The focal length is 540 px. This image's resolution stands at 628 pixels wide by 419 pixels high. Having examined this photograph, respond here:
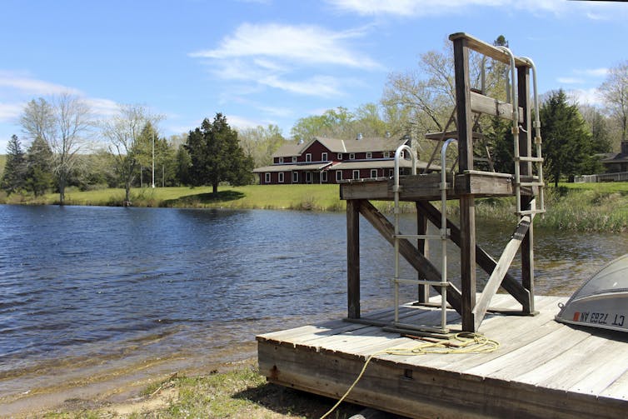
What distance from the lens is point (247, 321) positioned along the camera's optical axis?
12992 millimetres

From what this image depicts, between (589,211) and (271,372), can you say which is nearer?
(271,372)

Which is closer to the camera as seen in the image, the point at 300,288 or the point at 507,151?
the point at 300,288

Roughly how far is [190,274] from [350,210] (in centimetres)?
1429

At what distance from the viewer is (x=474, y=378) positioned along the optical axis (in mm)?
5195

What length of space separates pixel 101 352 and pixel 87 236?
26271 millimetres

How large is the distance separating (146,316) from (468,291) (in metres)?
9.61

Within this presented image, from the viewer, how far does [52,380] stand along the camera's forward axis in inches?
358

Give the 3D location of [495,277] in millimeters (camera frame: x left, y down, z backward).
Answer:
(-2392, 902, -7078)

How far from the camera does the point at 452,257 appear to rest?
77.9 ft

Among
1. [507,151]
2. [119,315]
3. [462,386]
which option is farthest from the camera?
[507,151]

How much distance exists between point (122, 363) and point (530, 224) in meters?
7.48

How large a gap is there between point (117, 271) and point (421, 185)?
17.3 m

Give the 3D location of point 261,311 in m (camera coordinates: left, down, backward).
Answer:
(1.38, 2.69, -14.19)

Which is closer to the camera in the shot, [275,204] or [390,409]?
[390,409]

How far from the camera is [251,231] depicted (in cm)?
3950

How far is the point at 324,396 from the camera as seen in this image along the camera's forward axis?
6961 mm

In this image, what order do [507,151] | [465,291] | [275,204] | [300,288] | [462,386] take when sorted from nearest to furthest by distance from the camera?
[462,386], [465,291], [300,288], [507,151], [275,204]

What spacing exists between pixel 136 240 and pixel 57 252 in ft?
20.6

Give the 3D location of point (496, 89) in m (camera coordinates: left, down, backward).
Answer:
(-17.08, -11.21, -50.09)

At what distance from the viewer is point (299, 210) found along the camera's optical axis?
214 ft

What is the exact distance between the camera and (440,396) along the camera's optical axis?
17.9 ft

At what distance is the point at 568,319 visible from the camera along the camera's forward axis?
7457 millimetres
